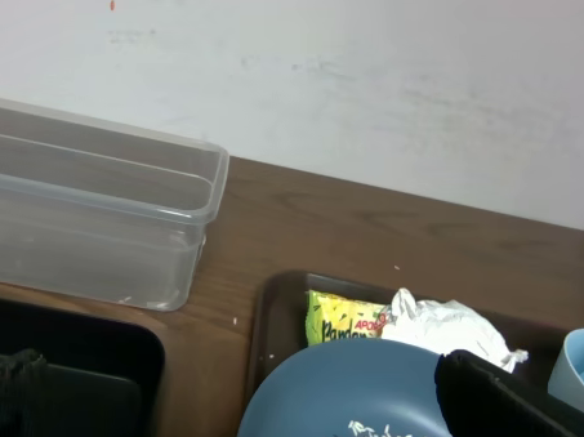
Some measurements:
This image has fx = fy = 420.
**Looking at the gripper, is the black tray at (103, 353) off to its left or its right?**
Pretty sure it's left.

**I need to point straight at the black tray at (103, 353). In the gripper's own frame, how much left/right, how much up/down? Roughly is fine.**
Shift 3 in left and 5 in down.

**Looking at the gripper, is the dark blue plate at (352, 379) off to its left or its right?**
Pretty sure it's right.

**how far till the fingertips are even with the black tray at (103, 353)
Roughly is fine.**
Looks like 5 in.

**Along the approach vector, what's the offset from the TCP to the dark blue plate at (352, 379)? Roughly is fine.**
Roughly 5 in.

